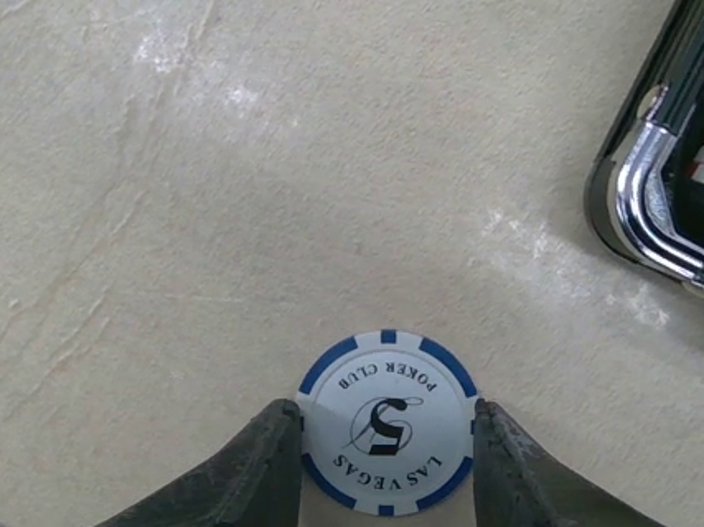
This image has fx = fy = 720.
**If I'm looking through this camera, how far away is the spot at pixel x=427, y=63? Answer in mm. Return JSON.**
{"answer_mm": 146}

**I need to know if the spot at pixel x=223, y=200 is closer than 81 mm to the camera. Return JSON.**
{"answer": false}

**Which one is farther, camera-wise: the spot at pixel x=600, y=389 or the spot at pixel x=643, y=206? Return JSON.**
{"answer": "spot at pixel x=600, y=389"}

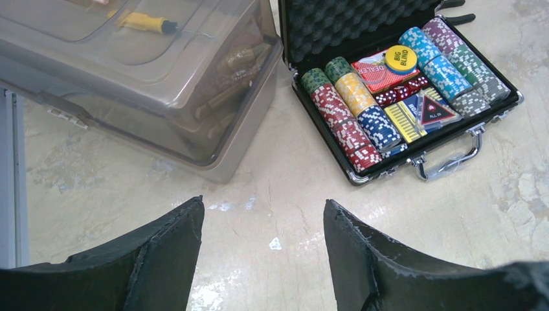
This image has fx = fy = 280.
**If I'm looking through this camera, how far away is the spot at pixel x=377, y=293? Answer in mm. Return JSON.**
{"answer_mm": 71}

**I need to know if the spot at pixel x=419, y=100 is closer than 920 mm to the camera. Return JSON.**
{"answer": true}

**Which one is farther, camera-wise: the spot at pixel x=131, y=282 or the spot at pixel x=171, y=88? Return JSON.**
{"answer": "spot at pixel x=171, y=88"}

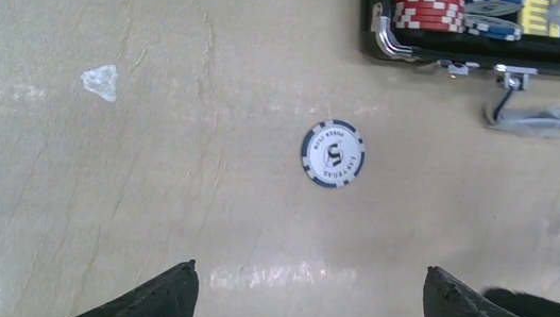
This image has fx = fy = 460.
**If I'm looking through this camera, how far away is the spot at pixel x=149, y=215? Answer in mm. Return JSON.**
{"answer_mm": 247}

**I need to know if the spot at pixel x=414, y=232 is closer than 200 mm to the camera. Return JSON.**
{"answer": false}

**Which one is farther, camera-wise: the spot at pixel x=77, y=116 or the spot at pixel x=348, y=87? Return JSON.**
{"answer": "spot at pixel x=348, y=87"}

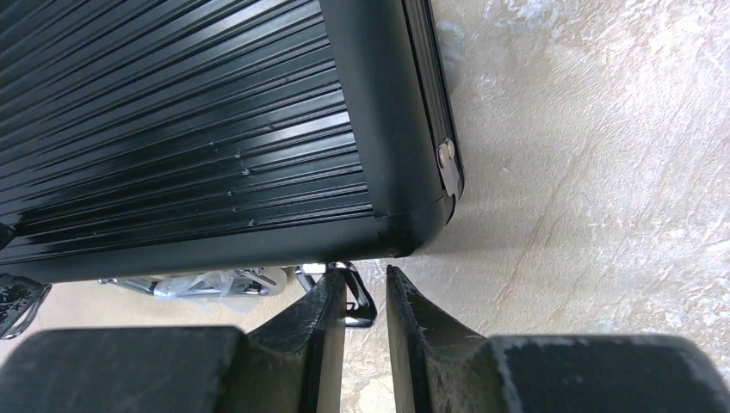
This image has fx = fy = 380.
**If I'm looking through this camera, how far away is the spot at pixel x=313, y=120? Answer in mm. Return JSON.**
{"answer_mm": 91}

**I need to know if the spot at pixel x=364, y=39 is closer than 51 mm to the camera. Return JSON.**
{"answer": false}

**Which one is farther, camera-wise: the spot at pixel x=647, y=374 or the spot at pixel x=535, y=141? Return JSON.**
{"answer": "spot at pixel x=535, y=141"}

